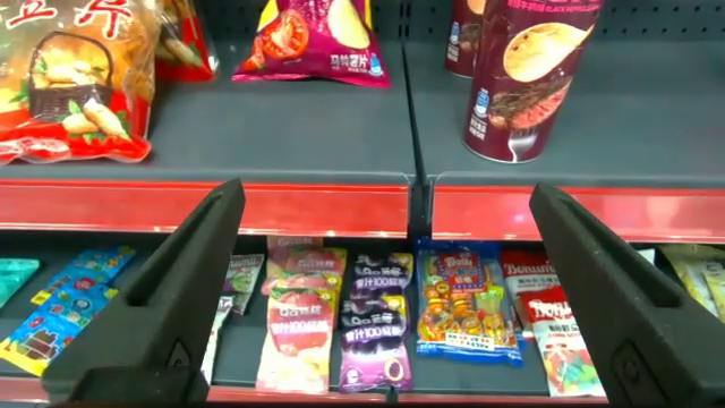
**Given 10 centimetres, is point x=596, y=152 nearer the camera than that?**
no

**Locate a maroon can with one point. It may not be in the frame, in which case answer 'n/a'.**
x=521, y=79

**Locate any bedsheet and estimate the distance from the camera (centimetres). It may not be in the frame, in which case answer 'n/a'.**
n/a

